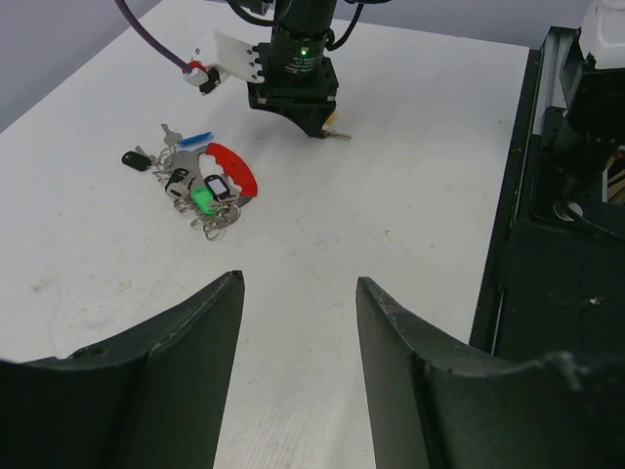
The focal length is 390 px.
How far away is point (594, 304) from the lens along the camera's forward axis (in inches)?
14.31

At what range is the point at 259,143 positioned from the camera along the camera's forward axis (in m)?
0.523

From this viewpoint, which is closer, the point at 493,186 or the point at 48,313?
the point at 48,313

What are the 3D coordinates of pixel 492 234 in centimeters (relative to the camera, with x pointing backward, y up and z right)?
(-42.0, 0.4, 20.0)

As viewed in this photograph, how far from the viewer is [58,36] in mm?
626

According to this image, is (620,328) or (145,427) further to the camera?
(620,328)

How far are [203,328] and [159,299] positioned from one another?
13.03 inches

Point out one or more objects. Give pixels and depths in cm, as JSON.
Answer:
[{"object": "green cap", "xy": [202, 200], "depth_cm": 46.1}, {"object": "blue cap", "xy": [198, 138], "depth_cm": 52.8}]

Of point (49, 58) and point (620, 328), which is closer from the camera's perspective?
point (620, 328)

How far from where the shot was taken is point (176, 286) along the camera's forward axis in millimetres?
408

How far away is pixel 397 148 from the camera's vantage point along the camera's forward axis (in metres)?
0.499

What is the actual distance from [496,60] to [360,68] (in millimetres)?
210

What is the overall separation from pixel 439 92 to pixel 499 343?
1.213ft

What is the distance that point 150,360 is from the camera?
0.227ft

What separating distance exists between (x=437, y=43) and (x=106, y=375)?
70.5cm

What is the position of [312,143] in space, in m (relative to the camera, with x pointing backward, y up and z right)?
(-0.515, 0.128, 0.003)

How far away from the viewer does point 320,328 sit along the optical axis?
37.2 centimetres

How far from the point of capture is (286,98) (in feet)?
1.383
